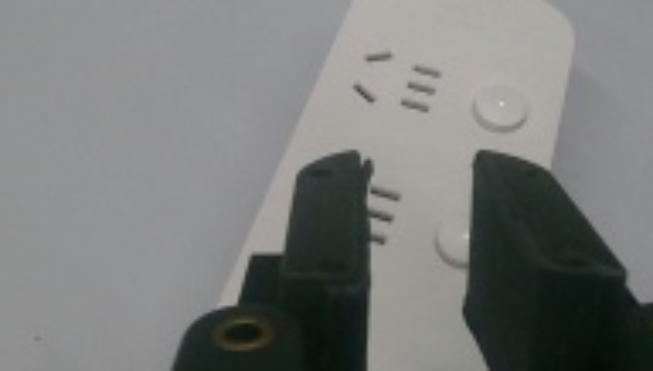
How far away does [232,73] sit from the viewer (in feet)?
0.784

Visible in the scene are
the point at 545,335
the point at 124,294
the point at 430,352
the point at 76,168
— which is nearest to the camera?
the point at 545,335

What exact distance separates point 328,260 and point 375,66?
12.8 centimetres

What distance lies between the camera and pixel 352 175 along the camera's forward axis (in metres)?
0.104

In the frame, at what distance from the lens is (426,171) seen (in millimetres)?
183

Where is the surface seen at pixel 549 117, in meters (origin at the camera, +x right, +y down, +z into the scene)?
(0.058, -0.018, 0.192)

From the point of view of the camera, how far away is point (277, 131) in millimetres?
228

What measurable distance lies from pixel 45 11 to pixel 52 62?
24 mm

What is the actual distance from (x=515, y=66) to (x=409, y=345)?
0.085 m

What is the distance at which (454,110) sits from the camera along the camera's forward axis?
193mm

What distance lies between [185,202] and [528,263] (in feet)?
0.495

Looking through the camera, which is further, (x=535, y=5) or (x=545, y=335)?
(x=535, y=5)

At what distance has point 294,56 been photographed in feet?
0.797

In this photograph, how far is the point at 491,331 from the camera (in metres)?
0.090

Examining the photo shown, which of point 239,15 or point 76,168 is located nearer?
point 76,168

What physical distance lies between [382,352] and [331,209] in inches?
3.00

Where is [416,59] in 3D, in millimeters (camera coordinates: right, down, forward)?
(25, -35, 202)

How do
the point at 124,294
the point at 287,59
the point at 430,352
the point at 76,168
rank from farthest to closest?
the point at 287,59
the point at 76,168
the point at 124,294
the point at 430,352

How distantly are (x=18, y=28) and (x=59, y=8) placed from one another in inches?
0.60

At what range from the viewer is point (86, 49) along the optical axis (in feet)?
0.801

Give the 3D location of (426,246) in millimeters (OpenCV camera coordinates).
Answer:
(24, 14, 173)

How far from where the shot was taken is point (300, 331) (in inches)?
2.86

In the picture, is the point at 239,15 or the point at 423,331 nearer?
the point at 423,331
